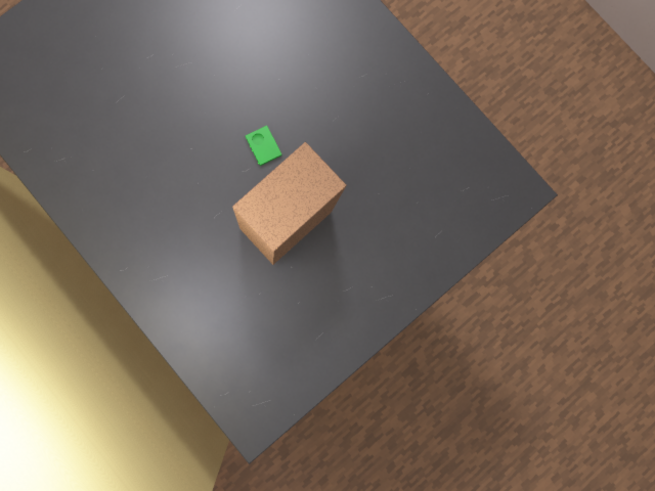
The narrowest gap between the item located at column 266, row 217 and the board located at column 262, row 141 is 2.1 inches.
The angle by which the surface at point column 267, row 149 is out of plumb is 89°.
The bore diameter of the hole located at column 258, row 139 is 0.9 inches.
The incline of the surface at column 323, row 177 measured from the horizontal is 0°.
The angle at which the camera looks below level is 81°.
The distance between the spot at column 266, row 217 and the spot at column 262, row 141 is 11.4 inches.
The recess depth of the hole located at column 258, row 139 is 0.3 inches.
